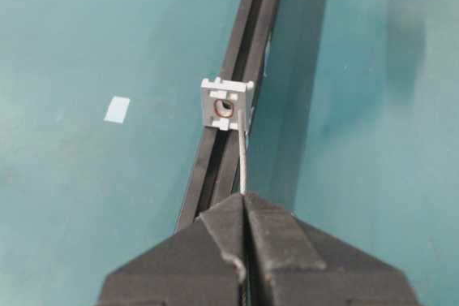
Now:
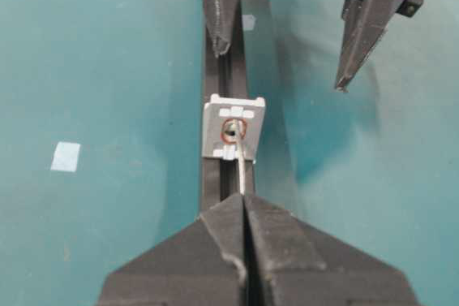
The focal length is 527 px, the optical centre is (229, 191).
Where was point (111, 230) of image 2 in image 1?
[140, 175]
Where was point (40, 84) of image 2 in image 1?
[108, 43]
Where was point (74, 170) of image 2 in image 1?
[123, 122]
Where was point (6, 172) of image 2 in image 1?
[70, 120]
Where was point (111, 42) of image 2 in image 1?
[175, 2]
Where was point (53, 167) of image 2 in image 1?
[106, 118]
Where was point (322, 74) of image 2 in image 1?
[366, 37]
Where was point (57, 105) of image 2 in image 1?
[119, 63]
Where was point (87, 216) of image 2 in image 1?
[124, 162]
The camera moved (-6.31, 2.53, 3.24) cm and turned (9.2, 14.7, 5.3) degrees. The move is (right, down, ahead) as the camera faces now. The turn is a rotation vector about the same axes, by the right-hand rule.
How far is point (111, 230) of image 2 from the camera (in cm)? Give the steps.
Match in image 1: (140, 175)
Lens distortion: small
Without the rotation = (140, 175) rotated by (-9.2, -14.7, -5.3) degrees = (-8, 278)
Parallax in x = -8 - 111 = -119 px
Pixels from centre = -8 - 229 = -237 px
Depth = (focal length * move right - pixels from centre * move ahead) / parallax = (527 * (-6.31) - (-237) * 3.24) / (-119) = (-3325.37 - (-767.88)) / (-119) = -2557.49 / (-119) = 21.5 cm
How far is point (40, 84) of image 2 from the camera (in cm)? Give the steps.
Match in image 1: (108, 43)
Lens distortion: small
Without the rotation = (108, 43) rotated by (-9.2, -14.7, -5.3) degrees = (-51, 140)
Parallax in x = -51 - 40 = -91 px
Pixels from centre = -51 - 229 = -280 px
Depth = (focal length * move right - pixels from centre * move ahead) / parallax = (527 * (-6.31) - (-280) * 3.24) / (-91) = (-3325.37 - (-907.2)) / (-91) = -2418.17 / (-91) = 26.6 cm
